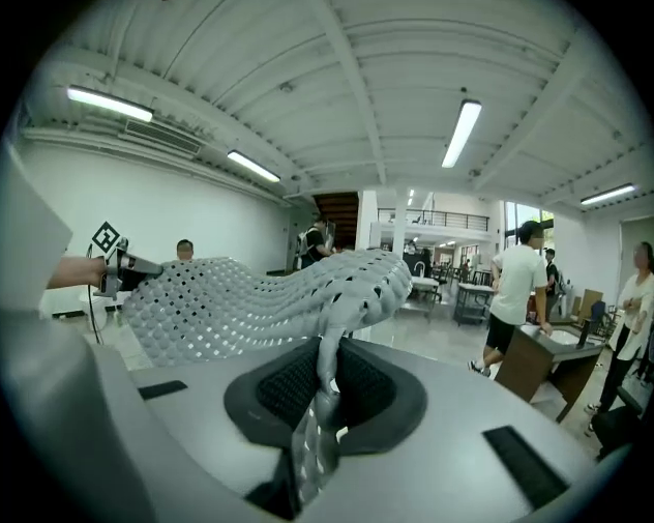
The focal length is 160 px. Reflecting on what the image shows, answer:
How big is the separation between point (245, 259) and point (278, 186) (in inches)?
83.17

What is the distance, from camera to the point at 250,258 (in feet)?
13.209

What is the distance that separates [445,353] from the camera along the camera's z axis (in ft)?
5.331

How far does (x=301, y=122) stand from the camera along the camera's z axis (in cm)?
172.8

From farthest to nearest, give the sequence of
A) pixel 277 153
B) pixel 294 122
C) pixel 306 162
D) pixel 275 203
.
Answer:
pixel 275 203
pixel 306 162
pixel 277 153
pixel 294 122

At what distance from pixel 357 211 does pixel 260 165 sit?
269.3 centimetres

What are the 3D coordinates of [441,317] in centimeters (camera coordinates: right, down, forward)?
(241.7, 118.8, 277.0)

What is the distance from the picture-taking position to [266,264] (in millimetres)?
4562

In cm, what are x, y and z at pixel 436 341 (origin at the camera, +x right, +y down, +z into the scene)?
(166.0, 121.8, 194.2)

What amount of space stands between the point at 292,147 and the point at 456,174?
3.125 meters

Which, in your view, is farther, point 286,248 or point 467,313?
point 286,248

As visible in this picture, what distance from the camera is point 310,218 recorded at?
16.715 feet

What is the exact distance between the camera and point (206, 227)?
2.836 m

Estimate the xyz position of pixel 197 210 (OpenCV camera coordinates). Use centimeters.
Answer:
(-266.3, -103.7, 258.9)

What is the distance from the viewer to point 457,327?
2.276 meters

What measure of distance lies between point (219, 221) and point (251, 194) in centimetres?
113.7

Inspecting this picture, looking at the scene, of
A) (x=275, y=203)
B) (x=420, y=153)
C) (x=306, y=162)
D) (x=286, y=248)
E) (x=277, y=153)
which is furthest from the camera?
(x=286, y=248)

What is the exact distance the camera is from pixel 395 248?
9.772ft

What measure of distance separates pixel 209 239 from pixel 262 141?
228.8 centimetres

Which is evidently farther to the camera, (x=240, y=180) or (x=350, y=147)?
(x=240, y=180)

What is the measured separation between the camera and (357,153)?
7.785ft

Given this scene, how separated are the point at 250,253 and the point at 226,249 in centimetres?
75.2

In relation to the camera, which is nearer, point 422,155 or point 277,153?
point 422,155
